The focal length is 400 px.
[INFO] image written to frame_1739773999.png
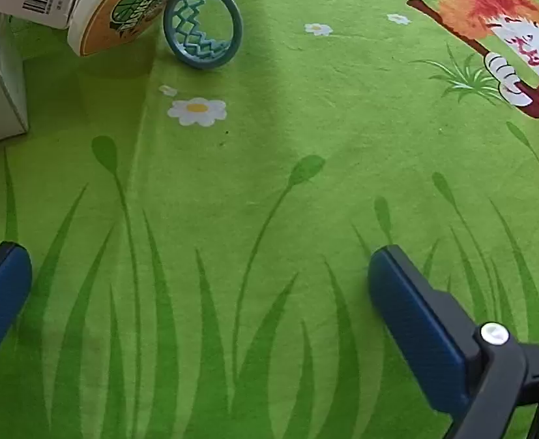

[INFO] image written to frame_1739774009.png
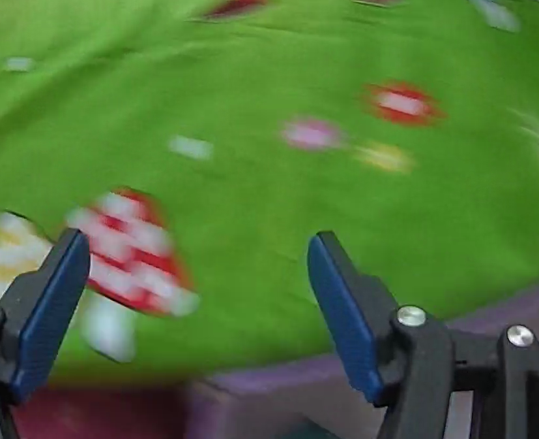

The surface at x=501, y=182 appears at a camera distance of 173 mm.
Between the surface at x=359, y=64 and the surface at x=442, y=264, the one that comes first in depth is the surface at x=442, y=264.
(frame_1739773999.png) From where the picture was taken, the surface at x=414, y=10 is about 192 mm away.
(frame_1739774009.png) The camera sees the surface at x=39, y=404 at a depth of 187 mm.
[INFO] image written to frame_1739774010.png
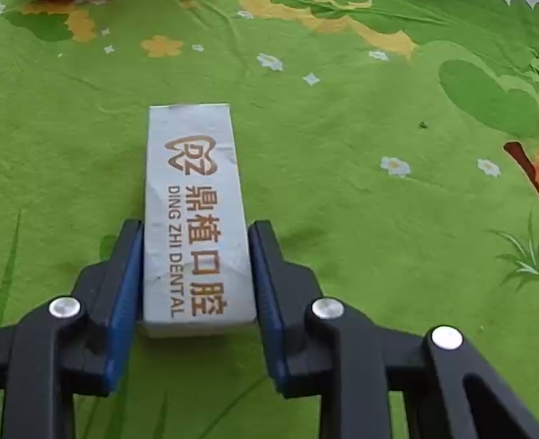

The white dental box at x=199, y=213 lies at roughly 113 mm from the camera.
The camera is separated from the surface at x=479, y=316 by 130 mm.
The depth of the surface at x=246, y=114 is 160 mm.
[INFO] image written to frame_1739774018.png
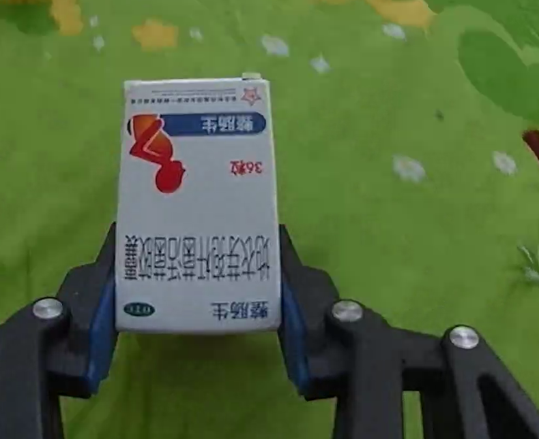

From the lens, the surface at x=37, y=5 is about 156 mm away.
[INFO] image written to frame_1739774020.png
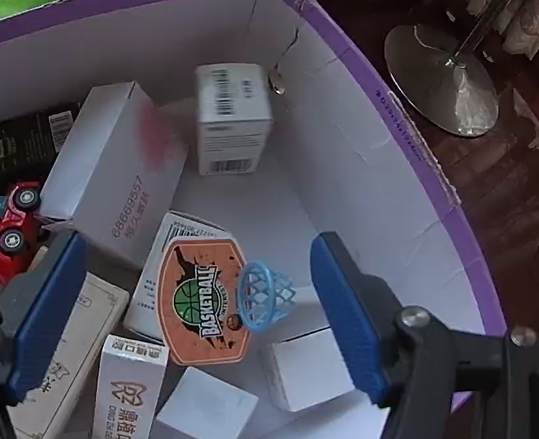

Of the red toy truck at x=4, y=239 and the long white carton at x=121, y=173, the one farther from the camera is the long white carton.
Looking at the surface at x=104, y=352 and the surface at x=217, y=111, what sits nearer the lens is the surface at x=104, y=352.
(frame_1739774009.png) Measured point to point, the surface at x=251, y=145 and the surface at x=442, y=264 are 102 mm apart.
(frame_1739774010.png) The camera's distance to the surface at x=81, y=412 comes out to 99 mm.
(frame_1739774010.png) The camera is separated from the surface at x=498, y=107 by 187 mm.
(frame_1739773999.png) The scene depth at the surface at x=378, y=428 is 103 mm.
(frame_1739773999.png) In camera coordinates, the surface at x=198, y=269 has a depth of 116 mm.
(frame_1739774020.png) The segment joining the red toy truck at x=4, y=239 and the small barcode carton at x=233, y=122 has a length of 132 mm.
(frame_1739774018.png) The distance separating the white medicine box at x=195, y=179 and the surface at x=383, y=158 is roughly 86 mm.
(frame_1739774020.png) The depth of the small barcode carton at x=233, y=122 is 207 mm.
